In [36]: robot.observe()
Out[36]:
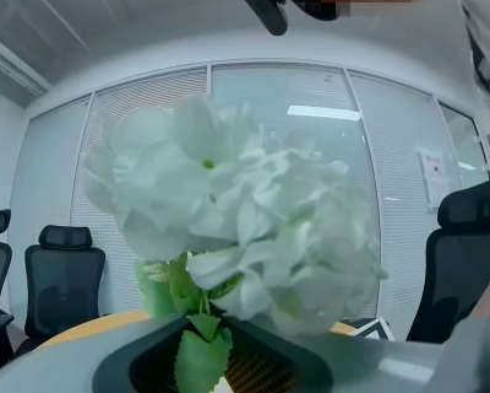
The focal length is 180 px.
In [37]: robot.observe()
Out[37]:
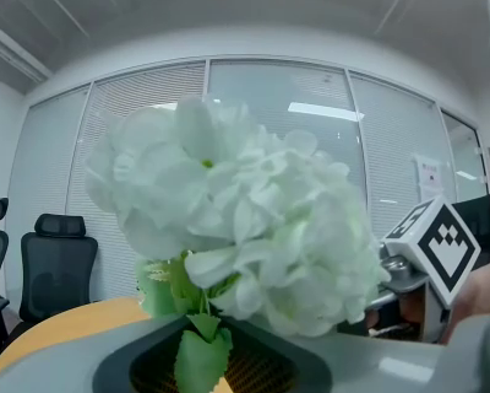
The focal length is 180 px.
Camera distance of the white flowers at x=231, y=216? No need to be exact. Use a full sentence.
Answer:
The white flowers at x=231, y=216 appears at a camera distance of 9 centimetres.
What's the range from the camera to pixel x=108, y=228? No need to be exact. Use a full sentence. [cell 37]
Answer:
Along the camera's viewing axis, pixel x=108, y=228 is 104 centimetres out.
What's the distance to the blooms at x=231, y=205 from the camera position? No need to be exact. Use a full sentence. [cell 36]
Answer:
The z-distance from the camera to the blooms at x=231, y=205 is 9 centimetres.
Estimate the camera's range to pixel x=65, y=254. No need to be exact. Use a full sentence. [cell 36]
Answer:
In camera coordinates, pixel x=65, y=254 has a depth of 78 centimetres.
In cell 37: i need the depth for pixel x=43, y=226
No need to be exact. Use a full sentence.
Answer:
Pixel x=43, y=226 sits 76 centimetres from the camera.
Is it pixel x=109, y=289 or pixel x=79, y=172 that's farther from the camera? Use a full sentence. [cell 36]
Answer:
Of pixel x=109, y=289 and pixel x=79, y=172, the camera is farther from pixel x=79, y=172.
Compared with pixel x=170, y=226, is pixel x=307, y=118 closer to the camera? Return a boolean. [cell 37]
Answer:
False
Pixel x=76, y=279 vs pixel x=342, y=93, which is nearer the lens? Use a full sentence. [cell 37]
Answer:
Comparing pixel x=76, y=279 and pixel x=342, y=93, the smaller distance from the camera belongs to pixel x=76, y=279.
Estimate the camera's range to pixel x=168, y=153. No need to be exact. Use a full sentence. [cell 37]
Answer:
The distance from the camera to pixel x=168, y=153 is 9 centimetres.
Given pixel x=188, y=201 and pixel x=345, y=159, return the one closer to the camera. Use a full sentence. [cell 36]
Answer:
Comparing pixel x=188, y=201 and pixel x=345, y=159, the smaller distance from the camera belongs to pixel x=188, y=201.
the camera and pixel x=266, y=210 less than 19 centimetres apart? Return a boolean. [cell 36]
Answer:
True
